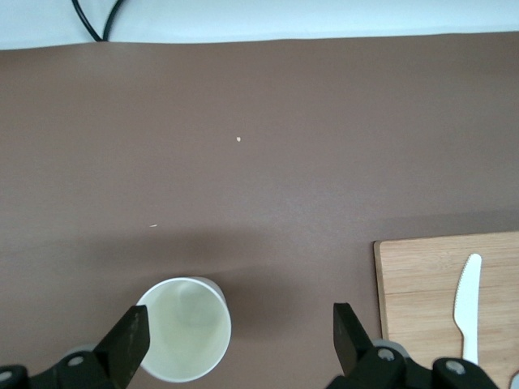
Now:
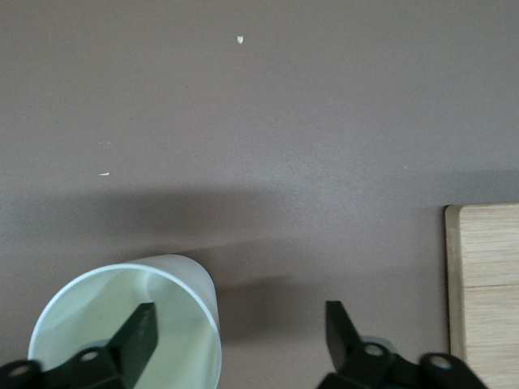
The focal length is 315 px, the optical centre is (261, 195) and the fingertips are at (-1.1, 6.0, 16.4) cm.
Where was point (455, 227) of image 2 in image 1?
[378, 255]
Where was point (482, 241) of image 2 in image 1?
[395, 263]
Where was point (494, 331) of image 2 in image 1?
[406, 323]
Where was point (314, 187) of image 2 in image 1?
[288, 231]
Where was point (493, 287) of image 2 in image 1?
[404, 293]
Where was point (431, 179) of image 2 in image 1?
[363, 224]
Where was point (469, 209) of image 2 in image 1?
[386, 243]
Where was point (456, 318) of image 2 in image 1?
[383, 315]
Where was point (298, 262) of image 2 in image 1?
[279, 281]
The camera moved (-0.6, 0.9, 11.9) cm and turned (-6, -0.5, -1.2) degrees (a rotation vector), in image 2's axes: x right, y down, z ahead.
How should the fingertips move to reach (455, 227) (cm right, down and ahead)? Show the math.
Match in image 1: (378, 255)
Lens distortion: small
With the camera's turn undone = (378, 255) rotated by (6, 0.5, 1.2) degrees = (378, 224)
Shift in x = 378 - 455 = -77 px
Pixels from centre = 378 - 261 = 117 px
Depth = (focal length * move right - pixels from centre * move ahead) / shift = (315 * (-0.6) - 117 * 11.9) / (-77) = (-189 - 1392.3) / (-77) = -1581.3 / (-77) = 20.5 cm
Right of the camera ≈ 12.8 cm
Down from the camera ≈ 2.1 cm
Offset = (right, down, depth) - fingertips = (12.8, 2.1, 20.5) - (-1.1, 6.0, 16.4) = (13.9, -3.9, 4.1) cm
Between the fingers? no
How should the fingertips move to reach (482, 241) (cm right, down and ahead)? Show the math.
Match in image 1: (395, 263)
Lens distortion: small
With the camera's turn undone = (395, 263) rotated by (6, 0.5, 1.2) degrees = (395, 232)
Shift in x = 395 - 482 = -87 px
Pixels from centre = 395 - 261 = 134 px
Depth = (focal length * move right - pixels from centre * move ahead) / shift = (315 * (-0.6) - 134 * 11.9) / (-87) = (-189 - 1594.6) / (-87) = -1783.6 / (-87) = 20.5 cm
Right of the camera ≈ 14.6 cm
Down from the camera ≈ 3.0 cm
Offset = (right, down, depth) - fingertips = (14.6, 3.0, 20.5) - (-1.1, 6.0, 16.4) = (15.7, -3.0, 4.1) cm
Between the fingers? no
